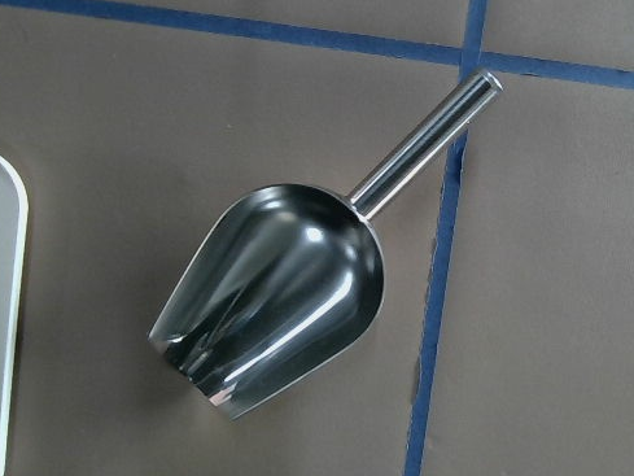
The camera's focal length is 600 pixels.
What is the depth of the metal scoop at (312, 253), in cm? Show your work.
Physical size: about 23.5 cm
Edges: (188, 378), (491, 75)
Size in the image = sqrt((491 - 188)^2 + (378 - 75)^2) = 429 px
Distance from the camera = focal length * physical size / size in the image = 600 * 23.5 / 429 = 32.9 cm
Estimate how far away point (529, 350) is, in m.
0.359
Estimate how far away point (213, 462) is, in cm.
36.4
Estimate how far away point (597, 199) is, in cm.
35.2
